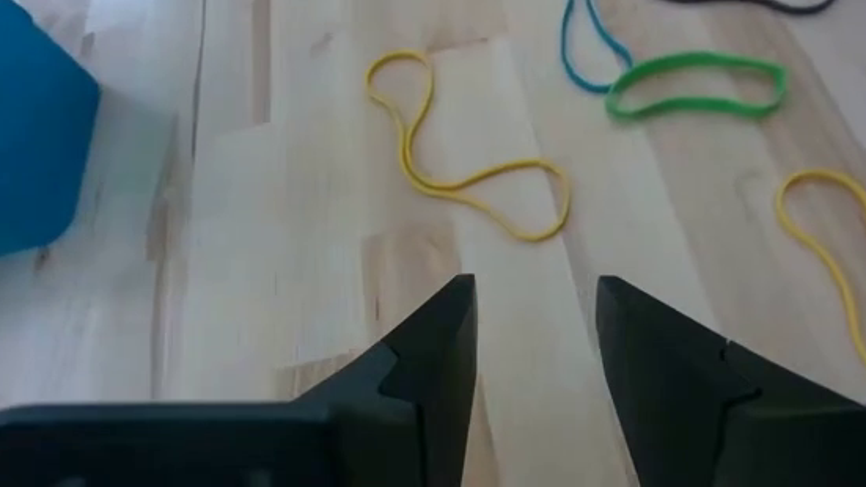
Query: Determine the vertical component, in the gripper camera image, of the blue bin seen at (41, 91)'s offset from the gripper's pointing line.
Result: Jog 2.4 centimetres up.
Query: how far in front of the tool tip is the blue bin, along the approach
Result: Roughly 16.5 centimetres ahead of the tips.
Query: how much do we shift the wrist sideways to center the fingers on the blue bin
Result: 24.1 centimetres left, approximately.
